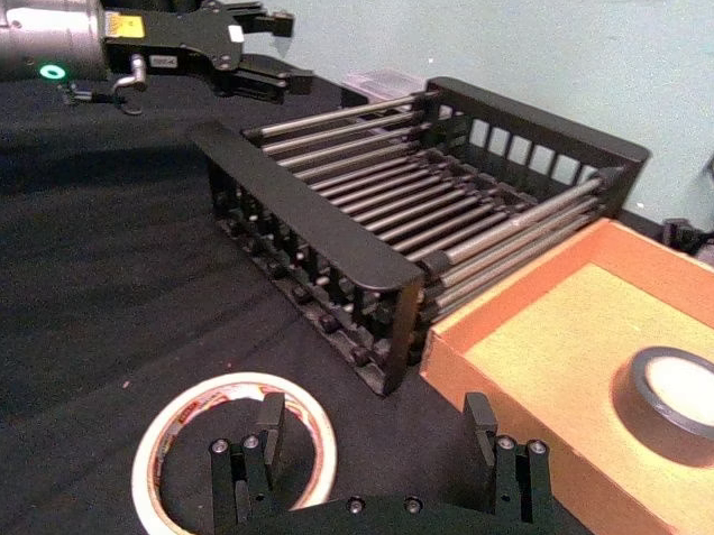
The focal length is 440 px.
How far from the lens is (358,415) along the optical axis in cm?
23.9

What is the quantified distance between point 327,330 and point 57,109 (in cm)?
51.9

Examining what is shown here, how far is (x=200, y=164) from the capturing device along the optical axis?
0.46 m

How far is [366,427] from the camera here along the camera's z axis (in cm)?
23.3

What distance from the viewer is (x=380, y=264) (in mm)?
200

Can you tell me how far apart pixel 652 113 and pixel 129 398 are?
0.46 meters

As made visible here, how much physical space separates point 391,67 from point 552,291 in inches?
16.68

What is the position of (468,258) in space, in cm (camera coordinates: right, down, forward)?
(6.0, -0.5, 23.6)

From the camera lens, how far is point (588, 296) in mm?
324

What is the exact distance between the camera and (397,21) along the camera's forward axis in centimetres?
57.7

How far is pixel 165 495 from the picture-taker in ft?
0.66

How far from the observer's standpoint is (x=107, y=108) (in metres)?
0.57

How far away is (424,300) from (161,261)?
211mm

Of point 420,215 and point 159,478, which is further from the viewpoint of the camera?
point 420,215

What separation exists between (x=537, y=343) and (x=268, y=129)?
0.821ft

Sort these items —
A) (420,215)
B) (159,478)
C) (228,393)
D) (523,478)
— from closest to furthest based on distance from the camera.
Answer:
(523,478), (159,478), (228,393), (420,215)

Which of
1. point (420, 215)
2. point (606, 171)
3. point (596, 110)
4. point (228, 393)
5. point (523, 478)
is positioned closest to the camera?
point (523, 478)

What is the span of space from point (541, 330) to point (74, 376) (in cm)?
28.8

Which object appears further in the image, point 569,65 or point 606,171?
point 569,65

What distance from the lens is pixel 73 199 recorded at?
1.296ft

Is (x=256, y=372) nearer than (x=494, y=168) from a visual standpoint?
Yes

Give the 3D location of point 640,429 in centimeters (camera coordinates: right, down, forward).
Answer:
(14.9, 8.5, 22.9)

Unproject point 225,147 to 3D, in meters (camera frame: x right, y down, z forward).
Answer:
(-0.087, -0.079, 0.292)
